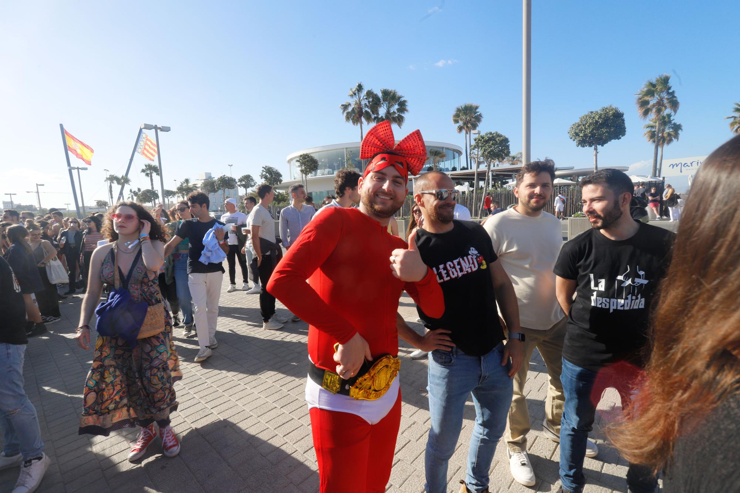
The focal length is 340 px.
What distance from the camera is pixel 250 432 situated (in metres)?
3.15

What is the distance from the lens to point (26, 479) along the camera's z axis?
2.54 metres

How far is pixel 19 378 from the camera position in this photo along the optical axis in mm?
2641

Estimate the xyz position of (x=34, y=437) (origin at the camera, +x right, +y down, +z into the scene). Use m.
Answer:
(-2.56, 1.46, 2.63)

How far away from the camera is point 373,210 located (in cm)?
161

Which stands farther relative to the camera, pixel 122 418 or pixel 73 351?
pixel 73 351

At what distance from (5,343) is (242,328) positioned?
11.4ft

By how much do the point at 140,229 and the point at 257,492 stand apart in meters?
2.32

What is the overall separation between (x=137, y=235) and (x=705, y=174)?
3611mm

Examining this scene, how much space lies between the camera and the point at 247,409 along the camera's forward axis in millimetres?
3541

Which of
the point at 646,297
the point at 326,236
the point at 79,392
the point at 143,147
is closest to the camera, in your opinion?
the point at 326,236

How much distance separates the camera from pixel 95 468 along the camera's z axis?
2797 millimetres

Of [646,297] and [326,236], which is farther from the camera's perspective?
[646,297]

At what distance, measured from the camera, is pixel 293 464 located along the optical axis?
8.89 feet

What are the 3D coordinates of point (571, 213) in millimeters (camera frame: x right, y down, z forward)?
(12481, -2017, 21359)

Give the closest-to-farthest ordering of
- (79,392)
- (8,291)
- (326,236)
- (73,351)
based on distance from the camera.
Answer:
(326,236)
(8,291)
(79,392)
(73,351)

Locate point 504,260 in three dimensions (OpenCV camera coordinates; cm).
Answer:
(107, 11, 276)

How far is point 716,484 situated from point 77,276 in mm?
14008

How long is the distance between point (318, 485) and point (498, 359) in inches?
62.9

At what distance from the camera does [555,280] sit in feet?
7.95

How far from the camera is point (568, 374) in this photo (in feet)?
7.19

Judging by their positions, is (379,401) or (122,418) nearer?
(379,401)

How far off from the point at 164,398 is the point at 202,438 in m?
0.54
